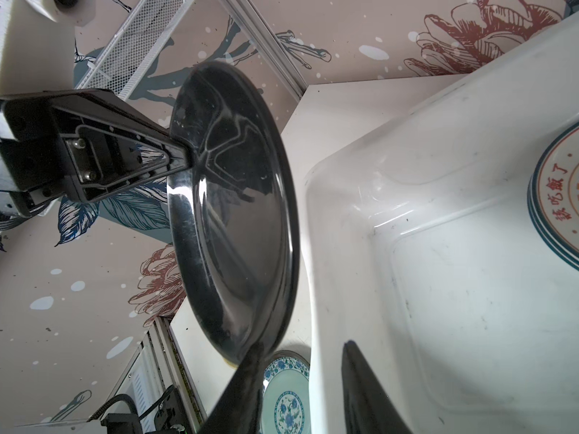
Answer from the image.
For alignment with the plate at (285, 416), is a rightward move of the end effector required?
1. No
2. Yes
1. No
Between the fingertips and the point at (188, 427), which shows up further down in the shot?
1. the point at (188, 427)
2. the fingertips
1. the point at (188, 427)
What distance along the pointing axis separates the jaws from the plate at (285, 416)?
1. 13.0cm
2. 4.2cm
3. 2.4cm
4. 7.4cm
1. 13.0cm
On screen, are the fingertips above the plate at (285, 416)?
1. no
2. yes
2. yes
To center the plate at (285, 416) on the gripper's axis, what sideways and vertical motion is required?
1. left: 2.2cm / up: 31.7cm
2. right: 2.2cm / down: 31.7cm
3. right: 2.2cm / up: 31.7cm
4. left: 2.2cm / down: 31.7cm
4. left: 2.2cm / down: 31.7cm
